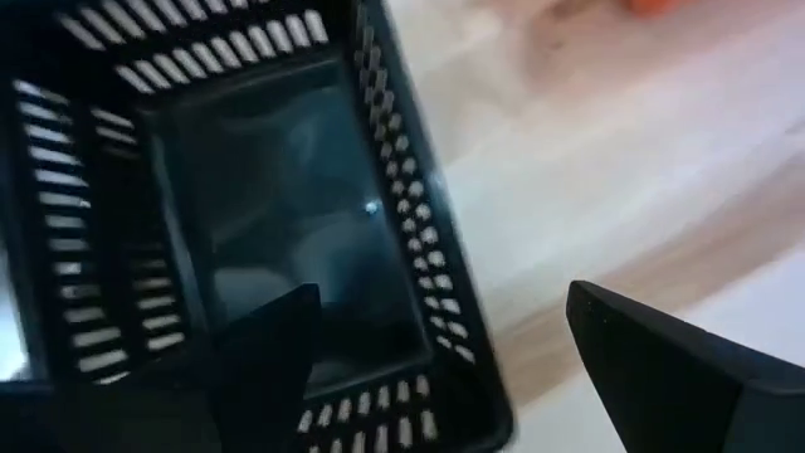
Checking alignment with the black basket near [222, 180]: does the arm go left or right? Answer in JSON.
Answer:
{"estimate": "left"}
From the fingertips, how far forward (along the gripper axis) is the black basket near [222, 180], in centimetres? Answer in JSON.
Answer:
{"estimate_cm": 5.9}
